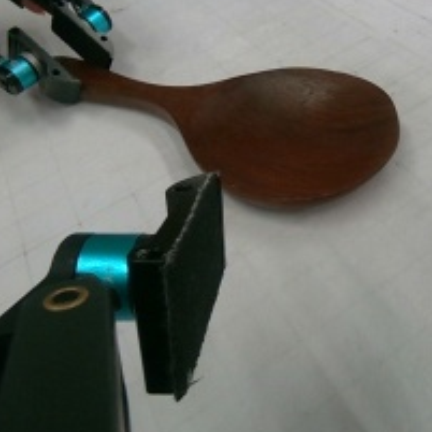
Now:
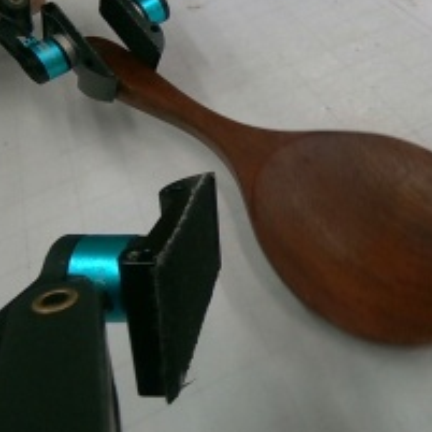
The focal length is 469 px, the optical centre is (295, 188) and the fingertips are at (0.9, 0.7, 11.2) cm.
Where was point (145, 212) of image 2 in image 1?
[73, 191]
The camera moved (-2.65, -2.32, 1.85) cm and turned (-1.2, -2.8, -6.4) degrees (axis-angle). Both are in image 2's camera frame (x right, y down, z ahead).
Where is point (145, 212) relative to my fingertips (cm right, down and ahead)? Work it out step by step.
Match in image 1: (73, 191)
Lens distortion: small
Without the rotation = (73, 191) rotated by (1.2, 2.8, 6.4) degrees = (102, 158)
Parallax in y = 158 − 212 = -54 px
Pixels from centre = 158 − 188 = -30 px
Depth = (focal length × move down − pixels from centre × move ahead) ÷ parallax = (469 × (-2.32) − (-30) × 1.85) ÷ (-54) = (-1088.08 − (-55.5)) ÷ (-54) = -1032.58 ÷ (-54) = 19.1 cm
Right of the camera = (x − centre x) × depth ÷ focal length = (145 − 295) × 19.1 ÷ 469 = -6.1 cm
Down from the camera = (y − centre y) × depth ÷ focal length = (212 − 188) × 19.1 ÷ 469 = 1.0 cm
From the fingertips = (right, down, depth) − fingertips = (-6.1, 1.0, 19.1) − (0.9, 0.7, 11.2) = (-7.0, 0.3, 7.9) cm
Would closing now pinch that exact spot? no
